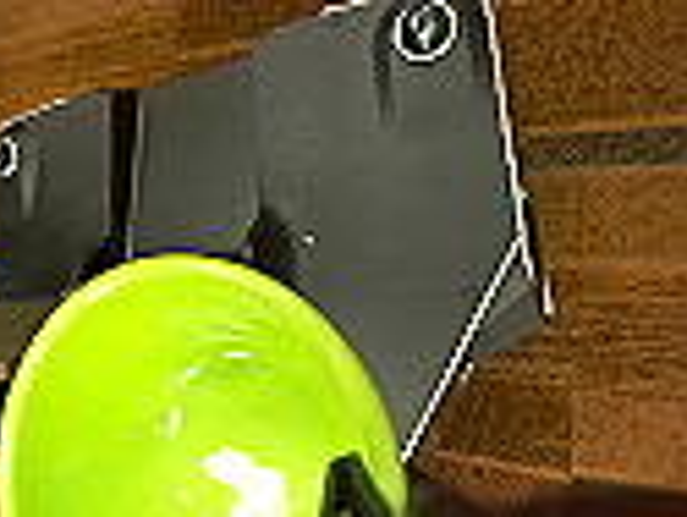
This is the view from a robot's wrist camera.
Question: does the lime-green bowl at pixel x=195, y=398 exceed 60mm in distance from the camera
Answer yes or no.
Answer: yes

Question: What depth would a depth sensor at the camera report for the point at x=261, y=178 (mm)? Reply in plain English.
Answer: The depth is 485mm.

Question: Work out how far the point at x=52, y=46 is from the camera's viewpoint. [mm] Reply in plain English.
Answer: Estimated at 926mm.

Question: What's the camera depth reading for the point at x=68, y=431 (mm)? Reply in plain English.
Answer: The point at x=68, y=431 sits about 131mm away.

Question: Would the point at x=112, y=123 be more than 1000mm from the camera in this shot? Answer yes or no.
Answer: no

Question: From the camera, how far is the point at x=684, y=239 (mm)? Reply in plain English.
Answer: The camera is 642mm from the point at x=684, y=239.

Question: Tell me the distance from the camera to the point at x=57, y=145. [mm] Reply in plain English.
Answer: 581mm or so.

Question: What distance separates the point at x=480, y=453 from the camera (mm)? Reply in plain English.
Answer: That's 706mm.

